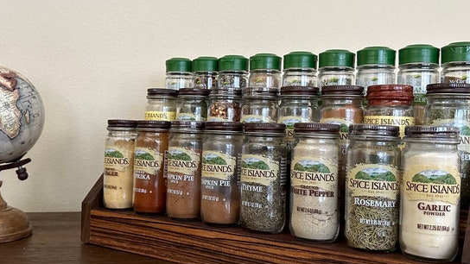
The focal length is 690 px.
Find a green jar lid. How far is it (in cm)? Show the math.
Position in the image: (418, 54)
Edge pixels: (398, 54), (439, 53)
Size in the image = √((439 − 398)² + (54 − 53)²) = 41 px
True size ≈ 4.1 cm
Depth = focal length × true size ÷ size in the image = 690 × 4.1 ÷ 41 = 69.0 cm
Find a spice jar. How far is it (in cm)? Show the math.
Position in the image: (429, 193)
Edge pixels: (429, 259), (431, 126)
Size in the image = √((431 − 429)² + (259 − 126)²) = 133 px
True size ≈ 11.7 cm
Depth = focal length × true size ÷ size in the image = 690 × 11.7 ÷ 133 = 60.7 cm
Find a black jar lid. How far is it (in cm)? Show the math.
Position in the image: (433, 132)
Edge pixels: (405, 130), (459, 133)
Size in the image = √((459 − 405)² + (133 − 130)²) = 54 px
True size ≈ 4.7 cm
Depth = focal length × true size ÷ size in the image = 690 × 4.7 ÷ 54 = 60.1 cm
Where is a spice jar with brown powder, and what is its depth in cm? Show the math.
Position in the image: (221, 172)
Edge pixels: (219, 223), (223, 122)
Size in the image = √((223 − 219)² + (223 − 122)²) = 101 px
True size ≈ 10.4 cm
Depth = focal length × true size ÷ size in the image = 690 × 10.4 ÷ 101 = 71.0 cm
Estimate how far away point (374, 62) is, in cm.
71.8
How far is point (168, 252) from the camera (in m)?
0.72
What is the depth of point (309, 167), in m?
0.65
